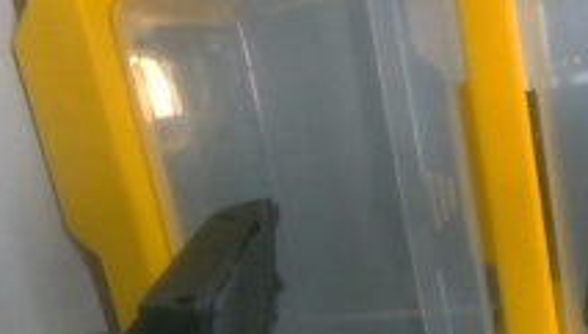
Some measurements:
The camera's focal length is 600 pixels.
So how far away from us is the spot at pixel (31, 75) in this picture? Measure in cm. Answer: 15.7 centimeters
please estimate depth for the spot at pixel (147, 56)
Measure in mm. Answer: 156 millimeters
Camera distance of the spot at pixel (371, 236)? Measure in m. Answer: 0.141 meters
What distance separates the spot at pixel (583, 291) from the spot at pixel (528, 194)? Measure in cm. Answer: 2.6 centimeters
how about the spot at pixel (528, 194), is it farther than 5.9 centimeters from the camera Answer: yes
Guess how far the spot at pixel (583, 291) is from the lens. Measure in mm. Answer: 125 millimeters
